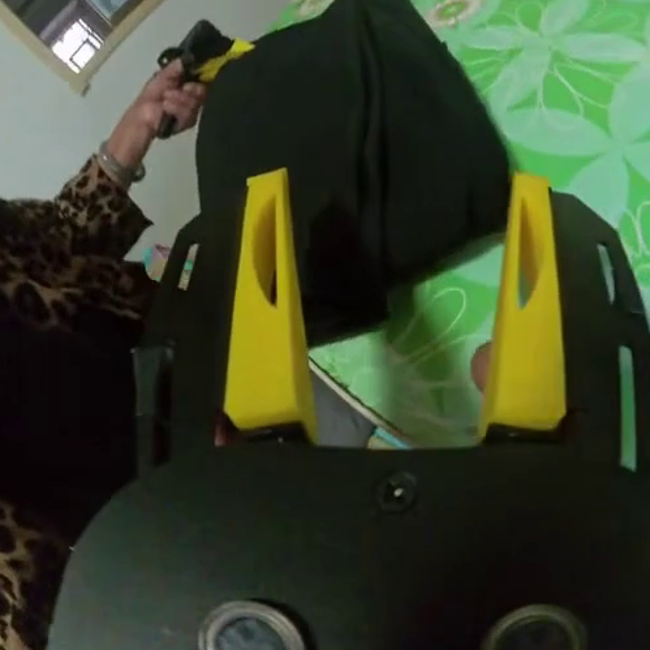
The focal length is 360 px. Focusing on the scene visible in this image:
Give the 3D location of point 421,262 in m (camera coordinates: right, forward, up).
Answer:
(0.051, 0.188, 0.032)

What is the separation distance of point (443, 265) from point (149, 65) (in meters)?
2.086

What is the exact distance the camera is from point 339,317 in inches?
8.11

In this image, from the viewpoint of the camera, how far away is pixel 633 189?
0.129 meters

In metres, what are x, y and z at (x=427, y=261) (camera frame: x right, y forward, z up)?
(0.054, 0.187, 0.033)

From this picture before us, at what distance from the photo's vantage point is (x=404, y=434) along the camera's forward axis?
183 mm

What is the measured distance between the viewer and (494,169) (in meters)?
0.166

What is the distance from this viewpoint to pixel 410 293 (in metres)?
0.202

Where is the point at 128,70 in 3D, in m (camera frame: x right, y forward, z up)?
(-1.096, 1.468, 1.181)

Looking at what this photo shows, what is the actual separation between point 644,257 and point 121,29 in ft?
7.300

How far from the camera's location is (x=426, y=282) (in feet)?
0.649

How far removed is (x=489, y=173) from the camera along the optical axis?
0.167 meters

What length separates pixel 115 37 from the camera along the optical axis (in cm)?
134.5

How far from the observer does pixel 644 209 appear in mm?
125
